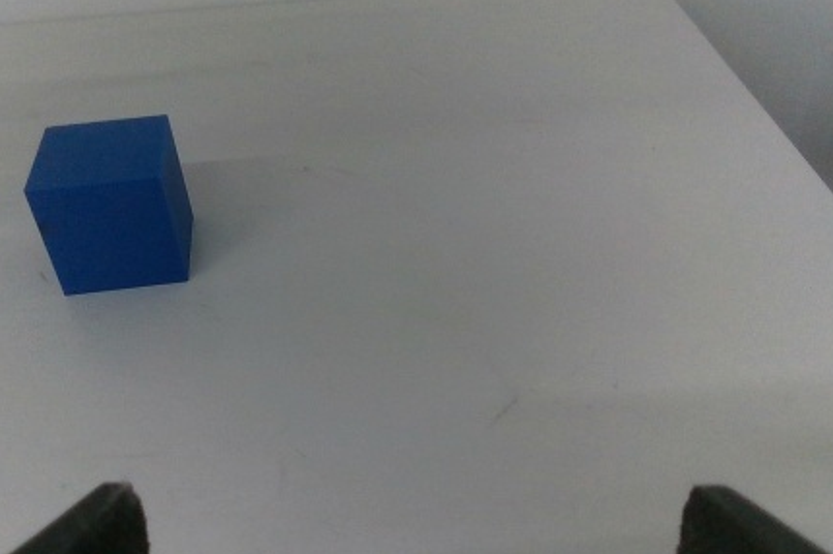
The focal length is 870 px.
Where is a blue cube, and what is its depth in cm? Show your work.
Location: (103, 190)
Endpoints: (99, 123), (118, 287)
Span in the image = √((118 - 99)² + (287 - 123)²) = 165 px
Real span ≈ 6.9 cm
Distance = focal length × real span / span in the image = 870 × 6.9 / 165 = 36.4 cm
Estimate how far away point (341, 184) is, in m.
0.420
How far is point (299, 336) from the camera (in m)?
0.341
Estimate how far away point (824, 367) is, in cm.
31.2
